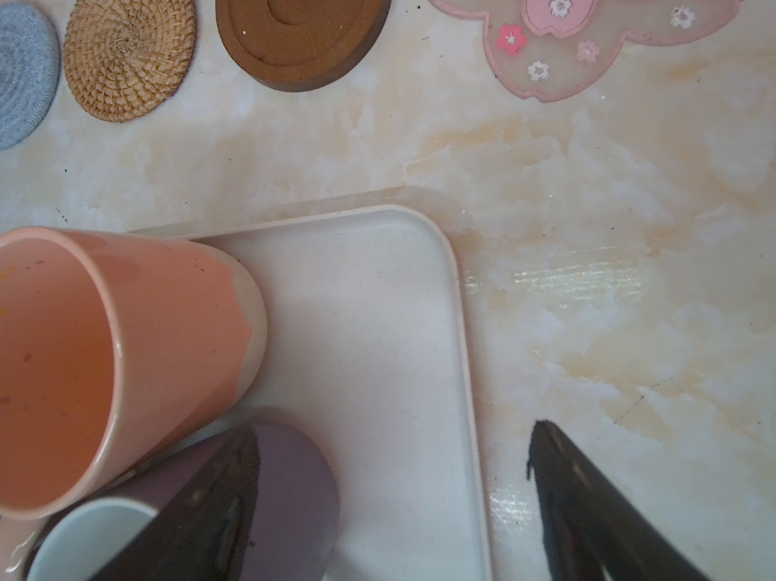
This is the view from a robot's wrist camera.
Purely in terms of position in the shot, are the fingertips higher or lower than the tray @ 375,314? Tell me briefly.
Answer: The fingertips are lower in the shot.
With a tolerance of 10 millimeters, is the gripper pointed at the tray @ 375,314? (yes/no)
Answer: No.
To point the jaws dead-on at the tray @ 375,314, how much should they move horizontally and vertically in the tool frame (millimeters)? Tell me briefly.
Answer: Go 9 millimeters left and 34 millimeters down.
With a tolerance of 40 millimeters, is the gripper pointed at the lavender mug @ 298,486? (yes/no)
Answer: No.
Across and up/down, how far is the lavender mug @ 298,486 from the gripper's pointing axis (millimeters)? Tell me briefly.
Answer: Move the gripper 40 millimeters left and 76 millimeters down.
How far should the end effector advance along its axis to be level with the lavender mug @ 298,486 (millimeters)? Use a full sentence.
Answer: The along-axis distance from the fingertips to the lavender mug @ 298,486 works out to 38 millimeters.
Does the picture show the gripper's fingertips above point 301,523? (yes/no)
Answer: Yes.
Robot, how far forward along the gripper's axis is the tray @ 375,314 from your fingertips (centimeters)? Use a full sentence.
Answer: The fingertips would draw even with the tray @ 375,314 after a forward move of 9.5 centimeters.
